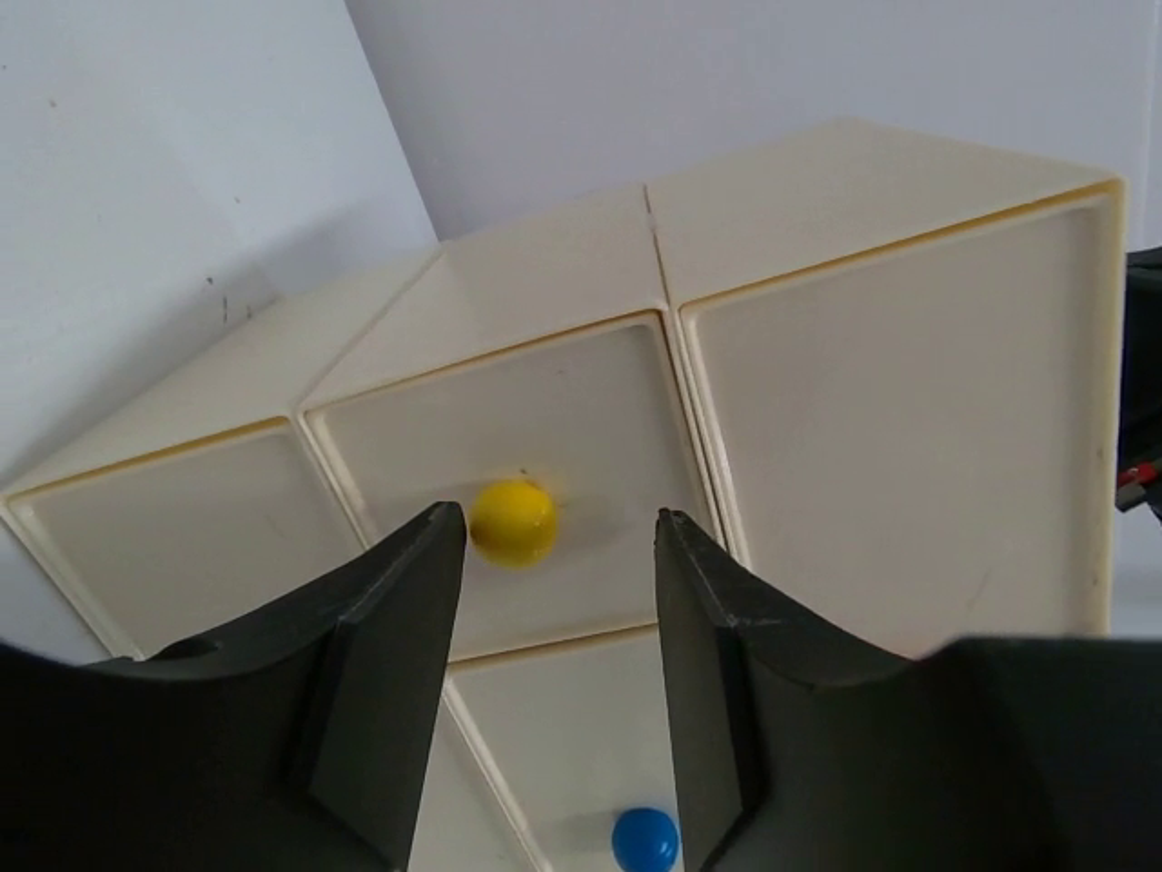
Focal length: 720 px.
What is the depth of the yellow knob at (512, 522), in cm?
15.7
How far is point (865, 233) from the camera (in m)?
0.136
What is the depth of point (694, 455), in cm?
14.9
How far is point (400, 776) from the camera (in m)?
0.104
